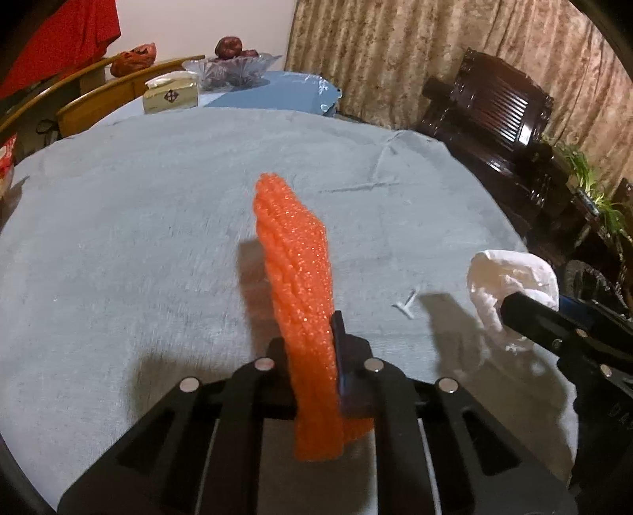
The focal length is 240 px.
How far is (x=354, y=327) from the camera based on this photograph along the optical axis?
0.139 metres

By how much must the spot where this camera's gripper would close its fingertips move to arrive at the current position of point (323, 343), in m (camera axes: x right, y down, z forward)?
(0.002, -0.006, -0.048)

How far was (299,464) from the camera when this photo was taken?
0.286 feet

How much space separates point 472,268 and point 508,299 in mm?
29

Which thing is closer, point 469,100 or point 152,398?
point 152,398

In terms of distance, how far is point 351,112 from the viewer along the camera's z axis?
73.21 inches

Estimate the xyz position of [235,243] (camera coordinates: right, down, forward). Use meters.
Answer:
(-0.059, -0.012, 0.166)

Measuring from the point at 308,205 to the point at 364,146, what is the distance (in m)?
0.151

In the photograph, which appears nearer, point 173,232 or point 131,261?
point 131,261

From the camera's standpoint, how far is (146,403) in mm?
90

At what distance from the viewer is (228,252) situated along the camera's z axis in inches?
6.32

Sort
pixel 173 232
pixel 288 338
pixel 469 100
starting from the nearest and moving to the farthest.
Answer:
pixel 288 338 < pixel 173 232 < pixel 469 100

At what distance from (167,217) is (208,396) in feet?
0.530

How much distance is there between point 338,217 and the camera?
0.197 m

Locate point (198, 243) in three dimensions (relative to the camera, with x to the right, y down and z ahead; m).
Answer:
(-0.088, -0.013, 0.162)

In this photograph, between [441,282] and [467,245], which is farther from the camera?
[467,245]

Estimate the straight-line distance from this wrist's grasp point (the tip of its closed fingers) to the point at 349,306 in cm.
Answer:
2.7

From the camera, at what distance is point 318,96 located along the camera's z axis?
0.650 metres

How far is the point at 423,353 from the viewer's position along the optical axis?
5.22 inches

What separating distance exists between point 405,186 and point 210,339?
9.18 inches

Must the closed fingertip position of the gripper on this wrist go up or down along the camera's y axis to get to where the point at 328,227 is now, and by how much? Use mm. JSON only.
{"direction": "up", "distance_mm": 60}

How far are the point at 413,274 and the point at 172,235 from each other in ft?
0.606

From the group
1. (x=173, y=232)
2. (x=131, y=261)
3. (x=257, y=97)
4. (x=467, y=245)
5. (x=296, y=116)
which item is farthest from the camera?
(x=257, y=97)

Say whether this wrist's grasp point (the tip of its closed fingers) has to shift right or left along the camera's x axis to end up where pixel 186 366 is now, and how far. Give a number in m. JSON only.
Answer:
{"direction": "left", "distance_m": 0.072}

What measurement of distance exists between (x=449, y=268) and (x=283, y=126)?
0.281 metres

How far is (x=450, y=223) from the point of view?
21.6 centimetres

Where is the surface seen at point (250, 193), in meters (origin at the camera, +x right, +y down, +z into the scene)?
(-0.060, -0.058, 0.203)
